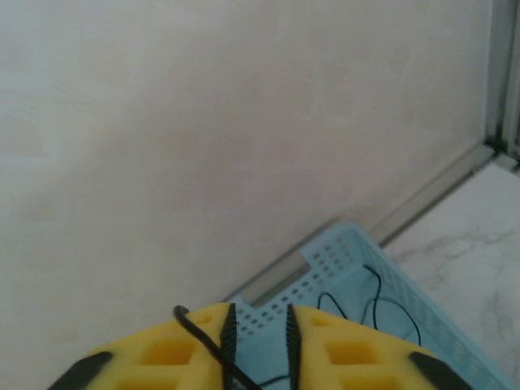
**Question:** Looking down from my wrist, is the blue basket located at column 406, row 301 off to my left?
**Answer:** No.

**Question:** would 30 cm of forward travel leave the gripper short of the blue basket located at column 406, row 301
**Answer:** No.

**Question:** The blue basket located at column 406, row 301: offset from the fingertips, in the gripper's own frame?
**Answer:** 14.3 cm to the right; 15.7 cm down; 17.1 cm forward.

